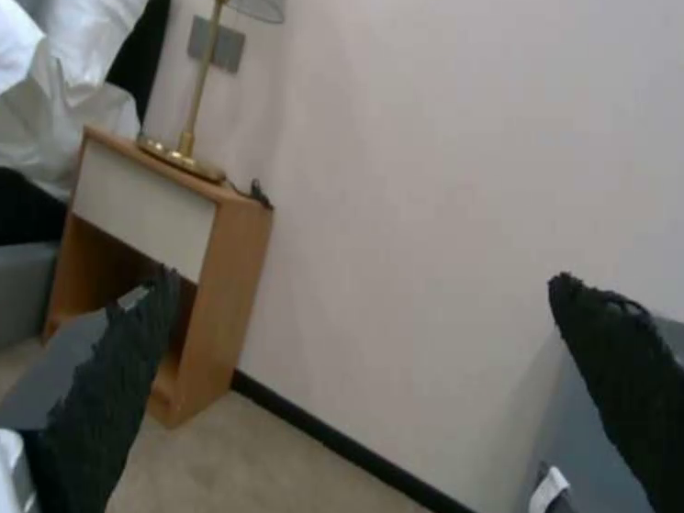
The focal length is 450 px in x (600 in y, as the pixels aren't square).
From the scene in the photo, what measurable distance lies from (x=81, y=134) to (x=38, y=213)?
7.11 inches

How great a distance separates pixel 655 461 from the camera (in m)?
0.091

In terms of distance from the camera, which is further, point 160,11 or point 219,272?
point 160,11

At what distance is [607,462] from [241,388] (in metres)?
0.948

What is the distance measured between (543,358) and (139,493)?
3.205 feet

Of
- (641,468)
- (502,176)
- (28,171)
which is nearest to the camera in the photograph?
(641,468)

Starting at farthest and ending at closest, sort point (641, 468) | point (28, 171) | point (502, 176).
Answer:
point (502, 176) > point (28, 171) > point (641, 468)

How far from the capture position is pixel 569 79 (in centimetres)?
115.3

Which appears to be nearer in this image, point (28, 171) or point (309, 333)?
point (28, 171)

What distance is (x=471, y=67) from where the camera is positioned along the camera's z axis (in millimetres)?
1209

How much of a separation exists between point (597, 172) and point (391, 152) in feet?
1.682

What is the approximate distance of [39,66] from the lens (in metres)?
0.834

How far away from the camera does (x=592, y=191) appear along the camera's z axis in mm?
1138

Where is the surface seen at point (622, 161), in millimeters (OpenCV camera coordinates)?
(683, -172, 1123)

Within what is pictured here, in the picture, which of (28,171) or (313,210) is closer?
(28,171)

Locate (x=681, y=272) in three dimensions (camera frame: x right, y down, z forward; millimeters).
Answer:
(808, 29, 1090)

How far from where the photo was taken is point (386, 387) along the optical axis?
124.8cm

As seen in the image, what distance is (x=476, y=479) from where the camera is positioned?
1.194 metres

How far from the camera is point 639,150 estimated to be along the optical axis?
1.115 metres

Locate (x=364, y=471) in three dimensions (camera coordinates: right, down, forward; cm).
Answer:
(6.5, 45.8, 125.1)

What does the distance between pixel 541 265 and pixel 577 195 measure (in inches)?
6.16

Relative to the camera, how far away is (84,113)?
113.8 centimetres

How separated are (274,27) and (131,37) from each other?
1.377 feet
